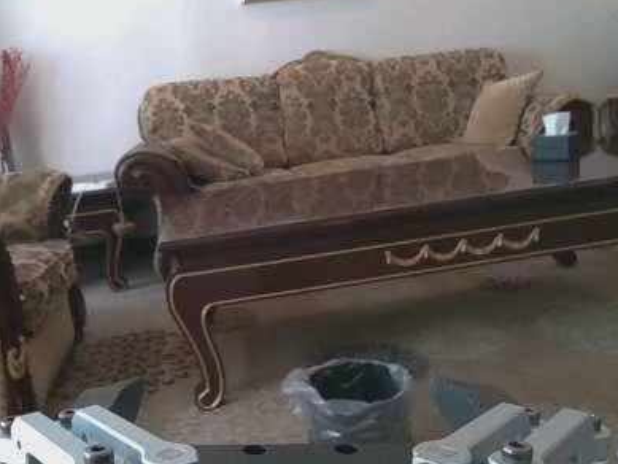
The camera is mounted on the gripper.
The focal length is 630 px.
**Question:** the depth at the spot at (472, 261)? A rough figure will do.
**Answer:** The photo places the spot at (472, 261) at a depth of 1.8 m.

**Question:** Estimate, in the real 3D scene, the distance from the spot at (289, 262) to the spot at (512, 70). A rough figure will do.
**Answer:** In the real scene, the spot at (289, 262) and the spot at (512, 70) are separated by 2.7 m, point to point.

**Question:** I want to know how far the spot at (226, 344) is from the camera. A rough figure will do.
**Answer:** The range from the camera to the spot at (226, 344) is 2.2 m.

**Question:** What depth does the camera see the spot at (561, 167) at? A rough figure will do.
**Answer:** The depth of the spot at (561, 167) is 2.1 m.

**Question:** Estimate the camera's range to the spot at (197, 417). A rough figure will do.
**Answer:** The distance between the lens and the spot at (197, 417) is 1.7 m.

